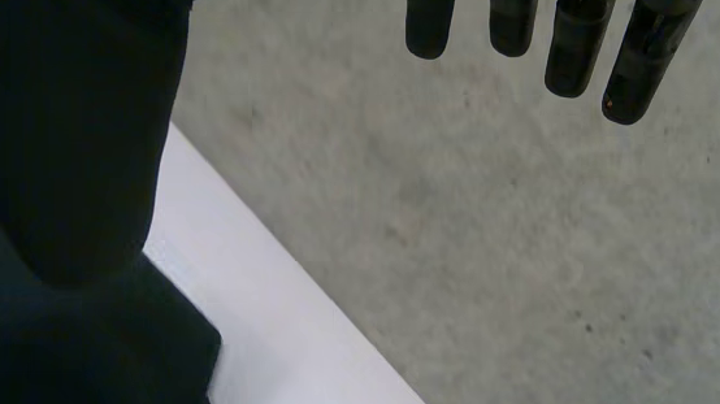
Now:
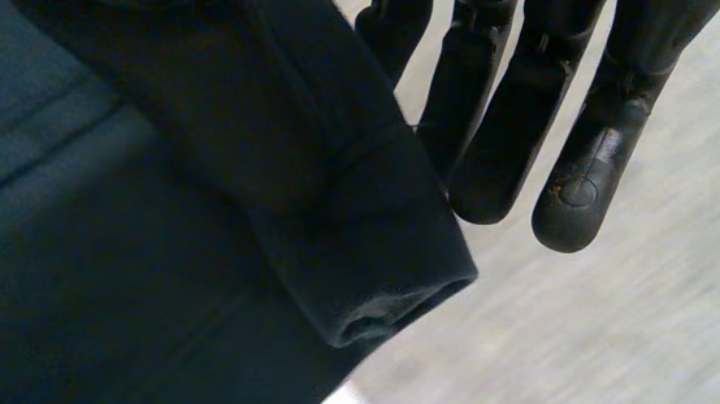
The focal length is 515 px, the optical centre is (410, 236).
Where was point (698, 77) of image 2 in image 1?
out of view
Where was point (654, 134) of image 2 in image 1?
out of view
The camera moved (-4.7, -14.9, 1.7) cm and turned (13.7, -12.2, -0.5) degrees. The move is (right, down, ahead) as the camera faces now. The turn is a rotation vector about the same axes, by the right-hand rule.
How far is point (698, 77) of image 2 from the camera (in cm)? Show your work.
In image 1: out of view, so can't triangulate
Depth by eye ≈ 50.7 cm
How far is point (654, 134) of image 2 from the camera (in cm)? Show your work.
In image 1: out of view, so can't triangulate
Depth by eye ≈ 51.7 cm
